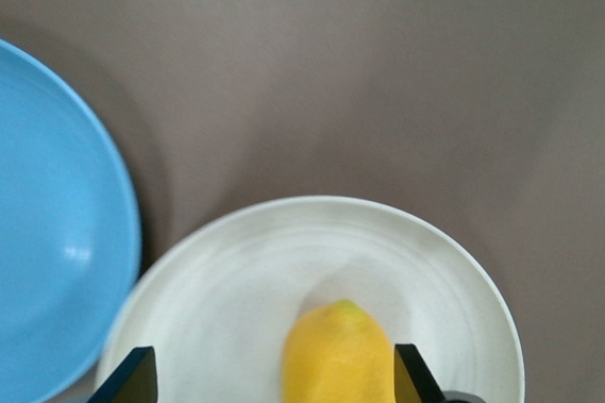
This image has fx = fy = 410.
1. Give the end-effector-frame move to the lemon at (341, 382), all three parts. (Unit: inches) Reply in plain English.
About 1 inch right, 1 inch down and 1 inch forward.
